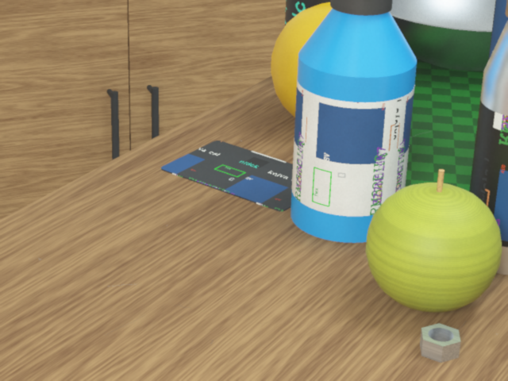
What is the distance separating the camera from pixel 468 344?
0.52m

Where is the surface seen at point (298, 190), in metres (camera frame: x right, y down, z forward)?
(0.023, 0.000, 0.603)

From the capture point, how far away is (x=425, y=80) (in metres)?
0.82

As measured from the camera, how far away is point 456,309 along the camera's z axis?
53.0 cm

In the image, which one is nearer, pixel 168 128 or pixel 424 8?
pixel 424 8

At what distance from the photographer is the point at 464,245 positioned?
51.0 centimetres

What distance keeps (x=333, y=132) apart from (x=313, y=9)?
0.16 m

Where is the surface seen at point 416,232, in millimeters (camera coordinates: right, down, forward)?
(70, 18, 511)

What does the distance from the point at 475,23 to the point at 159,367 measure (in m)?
0.51

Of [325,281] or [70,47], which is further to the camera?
[70,47]

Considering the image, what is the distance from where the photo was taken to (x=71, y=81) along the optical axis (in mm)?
1683

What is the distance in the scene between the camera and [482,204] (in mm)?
528

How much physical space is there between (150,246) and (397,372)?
0.15 metres

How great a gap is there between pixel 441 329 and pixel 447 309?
1.6 centimetres

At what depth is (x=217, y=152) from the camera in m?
0.69

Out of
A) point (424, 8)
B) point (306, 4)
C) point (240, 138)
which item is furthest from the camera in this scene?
point (424, 8)

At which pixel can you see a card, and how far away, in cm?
(238, 174), 66.9 cm

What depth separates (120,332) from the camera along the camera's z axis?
0.52 metres
